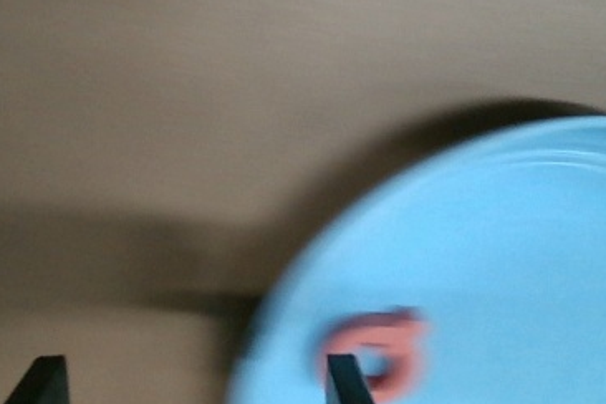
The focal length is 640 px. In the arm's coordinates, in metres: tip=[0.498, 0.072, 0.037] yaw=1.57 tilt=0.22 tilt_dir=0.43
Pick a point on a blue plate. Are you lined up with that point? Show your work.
Blue plate: at (578, 259)
Spot straight below the gripper: (191, 294)
Offset right in the picture ≈ 0.128 m
Offset up in the picture ≈ 0.005 m
Picture right, in the arm's axes = (cos(yaw), sin(yaw)) = (cos(1.57), sin(1.57)) = (0.001, 1.000)
Picture up, in the arm's axes = (-sin(yaw), cos(yaw)) = (-1.000, 0.001)
Move = offset right × picture right + offset up × picture up = 0.128 × (0.001, 1.000) + 0.005 × (-1.000, 0.001) = (-0.005, 0.128) m
Goal = tip + move = (0.498, 0.072) + (-0.005, 0.128) = (0.493, 0.200) m
Distance to move = √((-0.005)² + 0.128²) = 0.128 m
Lined up (within 0.02 m)? 0.128 ≥ 0.02, so no
